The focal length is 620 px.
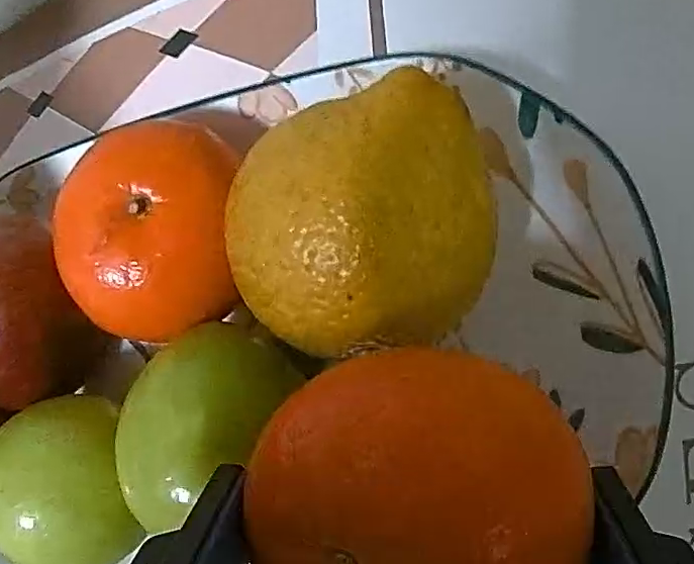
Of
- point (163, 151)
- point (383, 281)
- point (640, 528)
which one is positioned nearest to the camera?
point (640, 528)

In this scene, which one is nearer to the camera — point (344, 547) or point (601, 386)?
point (344, 547)

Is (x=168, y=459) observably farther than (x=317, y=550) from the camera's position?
Yes

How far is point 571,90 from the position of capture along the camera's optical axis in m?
0.174

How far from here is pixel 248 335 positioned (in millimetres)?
152

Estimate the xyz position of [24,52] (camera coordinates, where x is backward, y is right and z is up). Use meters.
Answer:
(-0.279, -0.170, 0.120)

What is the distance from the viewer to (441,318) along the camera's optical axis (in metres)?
0.133

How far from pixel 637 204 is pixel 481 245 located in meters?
0.041

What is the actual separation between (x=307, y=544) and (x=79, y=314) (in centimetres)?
12.4

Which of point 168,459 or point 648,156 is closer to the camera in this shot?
point 168,459

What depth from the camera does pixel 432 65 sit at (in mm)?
162

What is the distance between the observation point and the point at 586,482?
88 mm

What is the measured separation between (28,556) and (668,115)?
225mm

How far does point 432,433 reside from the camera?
86 millimetres

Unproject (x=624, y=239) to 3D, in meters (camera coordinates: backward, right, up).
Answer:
(-0.136, 0.065, 0.011)

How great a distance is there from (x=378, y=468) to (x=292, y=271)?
53mm

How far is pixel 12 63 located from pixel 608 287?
303mm

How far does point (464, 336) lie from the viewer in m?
0.164

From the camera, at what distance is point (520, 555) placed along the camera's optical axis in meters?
0.080

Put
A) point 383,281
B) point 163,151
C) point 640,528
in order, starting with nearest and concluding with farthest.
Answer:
point 640,528
point 383,281
point 163,151

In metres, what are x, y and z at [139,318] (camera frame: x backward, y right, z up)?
(-0.159, -0.055, -0.009)

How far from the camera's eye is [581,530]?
84 millimetres

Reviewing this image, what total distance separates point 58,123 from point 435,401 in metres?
0.238
